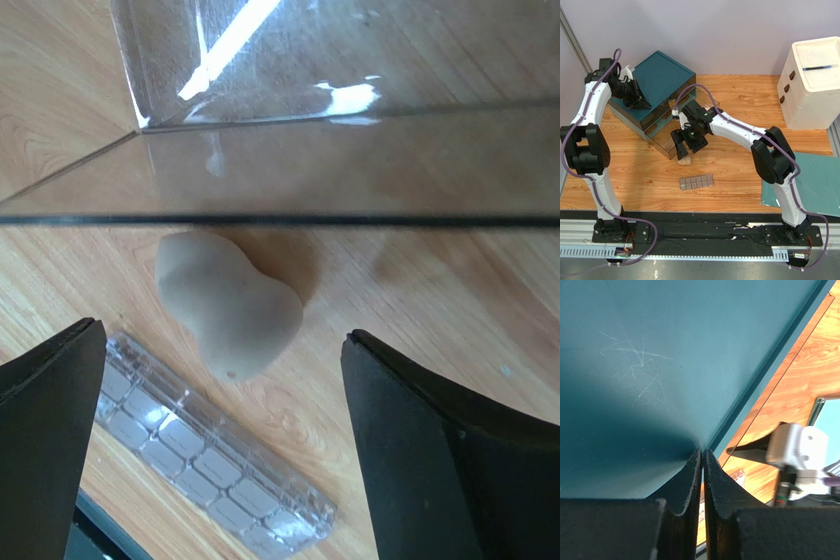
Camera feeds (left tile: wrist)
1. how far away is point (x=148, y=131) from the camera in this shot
~17.1 centimetres
